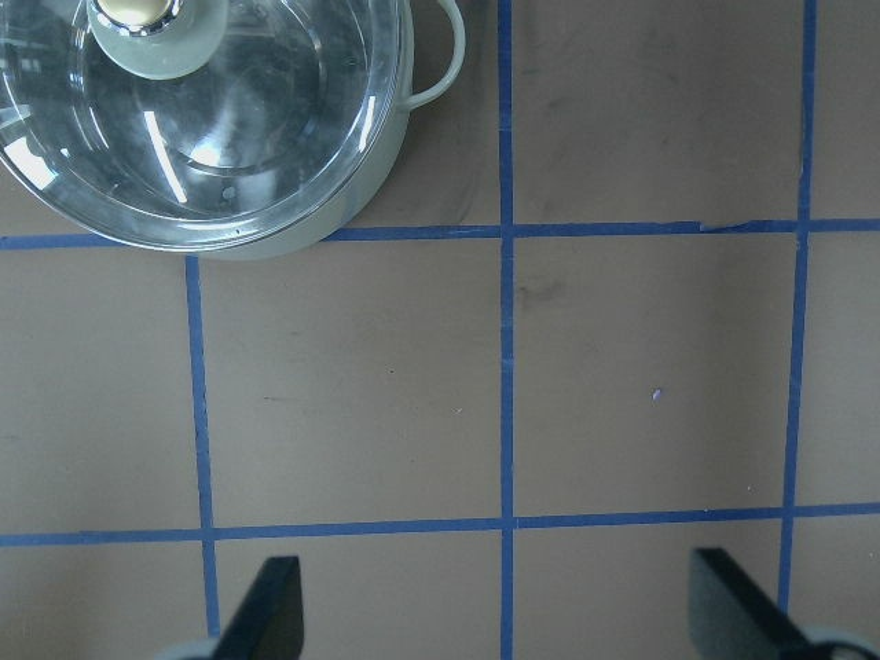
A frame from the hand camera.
Query: Would moving the gripper 100 mm in its pointing direction leave it still before the lid at (167, 150)? Reply YES or NO.
Result: YES
Query: For the lid at (167, 150), what's the left/right correction for the gripper in mm?
Result: left 176
Query: Vertically, in the tool's frame, how far is it from the tool tip's line to the lid at (167, 150) in mm?
Result: up 144
